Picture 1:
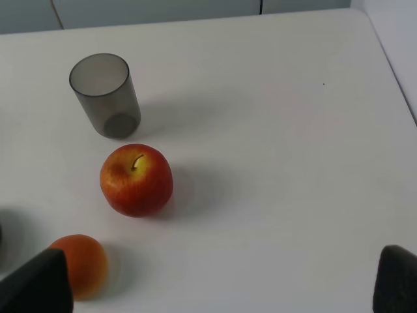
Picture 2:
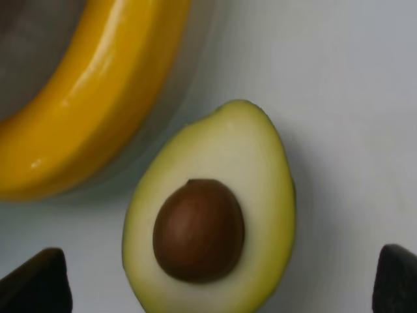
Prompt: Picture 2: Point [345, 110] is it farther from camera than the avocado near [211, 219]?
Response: yes

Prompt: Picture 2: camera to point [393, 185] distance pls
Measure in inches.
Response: 6.7

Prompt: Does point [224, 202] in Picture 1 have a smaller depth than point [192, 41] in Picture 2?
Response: no

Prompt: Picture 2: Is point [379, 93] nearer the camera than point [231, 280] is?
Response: no

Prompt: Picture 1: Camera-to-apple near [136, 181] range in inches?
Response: 16.1

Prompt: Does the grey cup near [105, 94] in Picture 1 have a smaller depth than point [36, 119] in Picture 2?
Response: no

